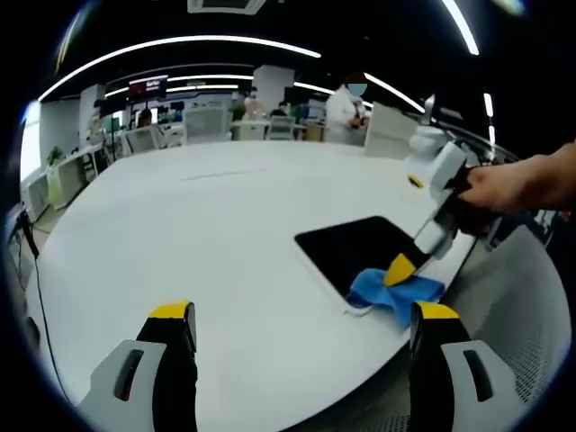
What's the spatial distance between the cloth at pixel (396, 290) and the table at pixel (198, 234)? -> Approx. 30.7 centimeters.
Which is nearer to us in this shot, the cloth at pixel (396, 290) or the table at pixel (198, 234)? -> The cloth.
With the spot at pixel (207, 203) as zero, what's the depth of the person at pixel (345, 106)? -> Approx. 105.3 centimeters.
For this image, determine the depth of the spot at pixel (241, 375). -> Approx. 12.4 centimeters.
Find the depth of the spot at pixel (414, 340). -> Approx. 6.9 centimeters.
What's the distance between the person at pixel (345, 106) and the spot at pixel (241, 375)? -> Approx. 179.8 centimeters.
